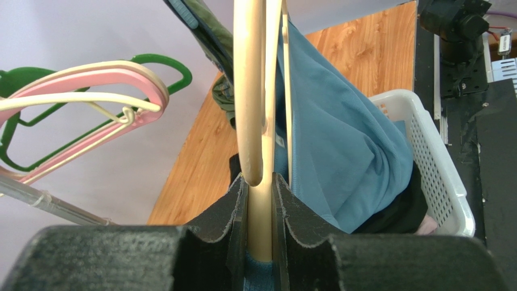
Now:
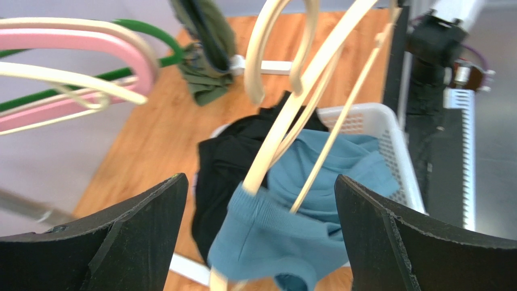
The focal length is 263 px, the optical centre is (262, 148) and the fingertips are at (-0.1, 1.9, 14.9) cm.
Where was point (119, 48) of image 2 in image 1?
[131, 78]
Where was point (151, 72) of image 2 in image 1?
[159, 93]
